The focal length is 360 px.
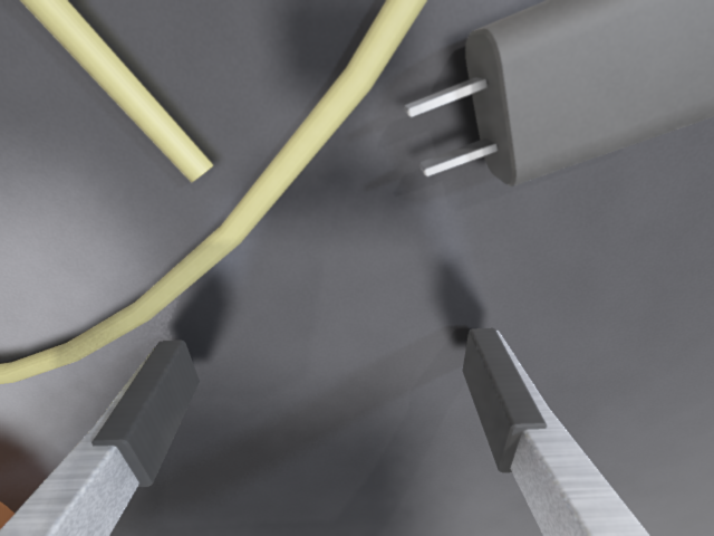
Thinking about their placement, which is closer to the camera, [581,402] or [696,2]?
[696,2]

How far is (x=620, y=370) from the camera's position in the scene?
12.7cm

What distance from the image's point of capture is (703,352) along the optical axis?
12.4 centimetres

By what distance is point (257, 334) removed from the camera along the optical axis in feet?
0.375

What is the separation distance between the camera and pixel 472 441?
0.479 ft

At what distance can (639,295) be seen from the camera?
0.111m

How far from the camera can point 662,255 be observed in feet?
0.340

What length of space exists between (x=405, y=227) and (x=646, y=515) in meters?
0.210

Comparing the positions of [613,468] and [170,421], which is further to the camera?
[613,468]

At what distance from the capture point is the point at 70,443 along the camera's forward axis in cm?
13.9

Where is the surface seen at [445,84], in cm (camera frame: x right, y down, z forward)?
(2.0, -4.1, 8.0)

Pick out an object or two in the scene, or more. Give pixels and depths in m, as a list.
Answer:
- plug (580, 83): 0.063 m

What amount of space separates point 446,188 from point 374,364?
0.211 ft

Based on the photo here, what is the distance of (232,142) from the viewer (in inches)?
3.33

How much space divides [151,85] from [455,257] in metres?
0.086

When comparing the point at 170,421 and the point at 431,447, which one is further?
the point at 431,447

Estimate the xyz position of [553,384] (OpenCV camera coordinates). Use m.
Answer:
(0.072, 0.043, 0.130)

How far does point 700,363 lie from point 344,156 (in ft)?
0.476
